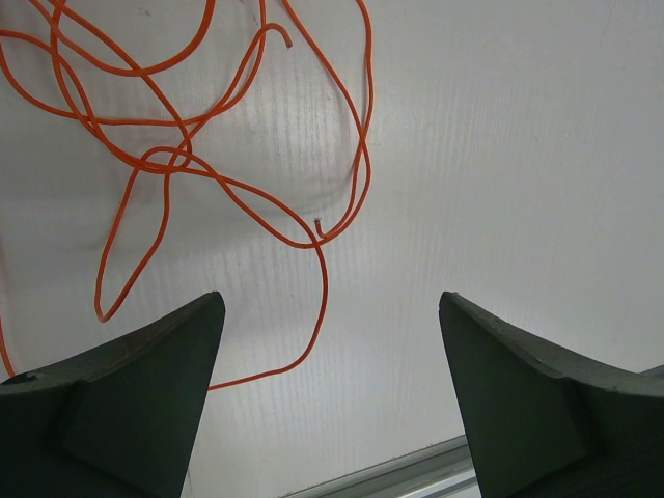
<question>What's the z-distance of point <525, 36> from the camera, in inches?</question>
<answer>That's 8 in.</answer>
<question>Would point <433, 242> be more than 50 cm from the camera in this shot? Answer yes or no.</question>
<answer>No.</answer>
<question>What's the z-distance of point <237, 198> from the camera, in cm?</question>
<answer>The depth is 18 cm.</answer>
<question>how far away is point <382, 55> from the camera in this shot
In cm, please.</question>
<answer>Close to 18 cm.</answer>
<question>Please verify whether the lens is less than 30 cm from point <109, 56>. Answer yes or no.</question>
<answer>Yes.</answer>
